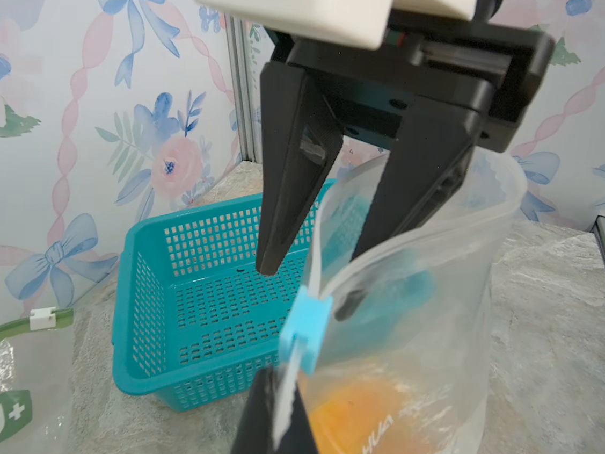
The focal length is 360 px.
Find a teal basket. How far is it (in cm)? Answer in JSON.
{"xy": [202, 312], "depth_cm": 52.8}
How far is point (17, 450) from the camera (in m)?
0.216
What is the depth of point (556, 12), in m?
0.542
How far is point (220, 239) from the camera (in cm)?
58.4
